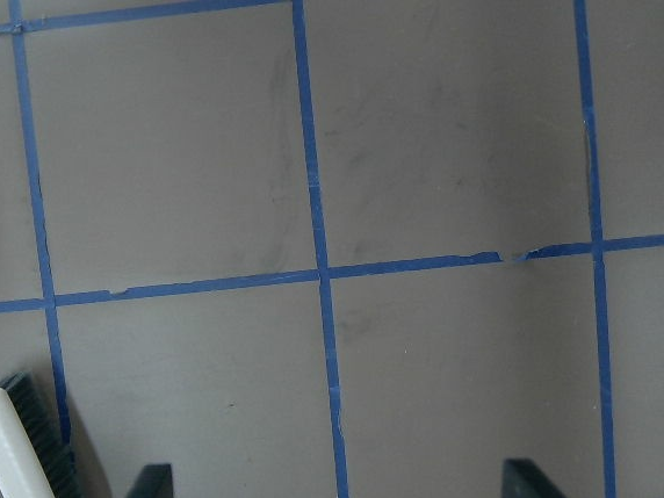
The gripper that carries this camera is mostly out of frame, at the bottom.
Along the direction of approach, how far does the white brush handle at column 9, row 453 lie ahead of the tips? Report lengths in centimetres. 26.2 centimetres
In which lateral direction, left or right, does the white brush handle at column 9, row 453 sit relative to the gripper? Left
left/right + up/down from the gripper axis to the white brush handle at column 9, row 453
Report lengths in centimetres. 24.2 centimetres left; 10.7 centimetres down
